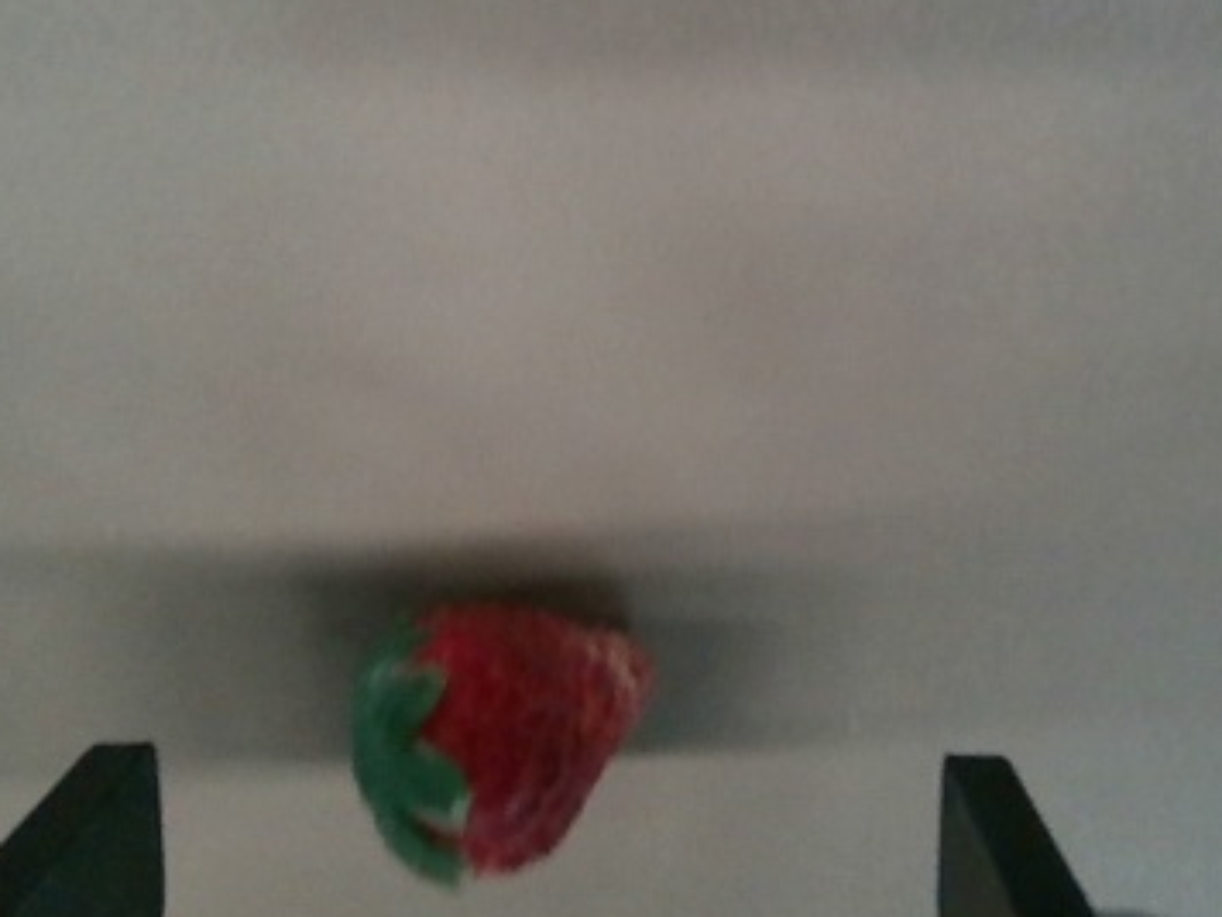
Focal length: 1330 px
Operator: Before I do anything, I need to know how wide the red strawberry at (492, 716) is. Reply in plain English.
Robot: Roughly 3.1 centimetres.
